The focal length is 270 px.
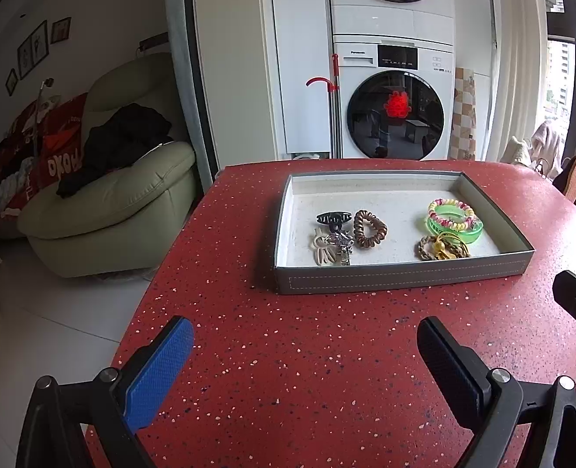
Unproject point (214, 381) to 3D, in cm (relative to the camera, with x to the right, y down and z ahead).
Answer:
(-6.2, 12.0, 19.1)

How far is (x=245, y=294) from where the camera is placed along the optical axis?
0.27m

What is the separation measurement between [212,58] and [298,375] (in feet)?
3.46

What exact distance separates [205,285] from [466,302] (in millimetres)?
276

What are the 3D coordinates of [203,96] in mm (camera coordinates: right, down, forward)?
(-346, -549, 942)

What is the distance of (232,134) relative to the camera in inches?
40.36

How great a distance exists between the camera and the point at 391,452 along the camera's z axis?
0.413 feet

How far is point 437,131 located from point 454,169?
880mm

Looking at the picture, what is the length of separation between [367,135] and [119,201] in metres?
1.13

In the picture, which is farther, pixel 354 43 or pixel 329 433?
pixel 354 43

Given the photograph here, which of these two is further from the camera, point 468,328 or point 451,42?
point 451,42

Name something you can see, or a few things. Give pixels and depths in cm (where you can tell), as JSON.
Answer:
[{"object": "cream sofa", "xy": [110, 213], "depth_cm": 83.4}, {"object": "grey tray", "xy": [398, 280], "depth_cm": 23.8}, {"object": "brown spiral hair tie", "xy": [371, 228]}, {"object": "red table", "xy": [302, 400], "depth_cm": 17.1}]

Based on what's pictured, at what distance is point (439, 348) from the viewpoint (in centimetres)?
8.2

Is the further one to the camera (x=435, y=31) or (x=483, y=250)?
(x=435, y=31)

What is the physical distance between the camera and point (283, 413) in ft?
0.54

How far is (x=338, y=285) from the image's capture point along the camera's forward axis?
9.66 inches

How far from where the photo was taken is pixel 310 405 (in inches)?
6.58

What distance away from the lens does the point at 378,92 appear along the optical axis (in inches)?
42.69
